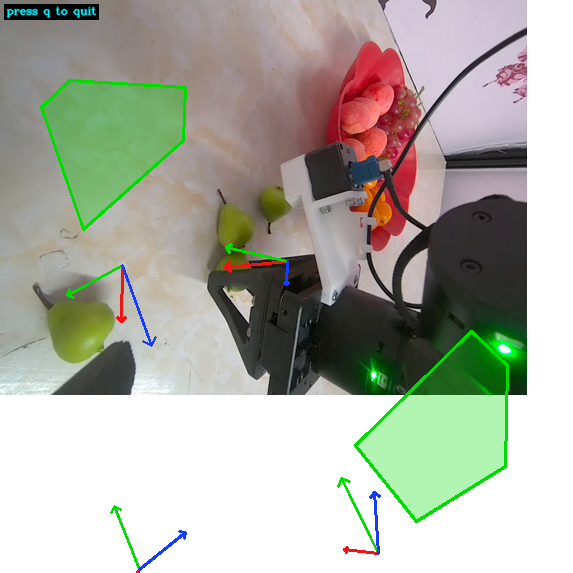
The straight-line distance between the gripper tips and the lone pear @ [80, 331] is 5in.
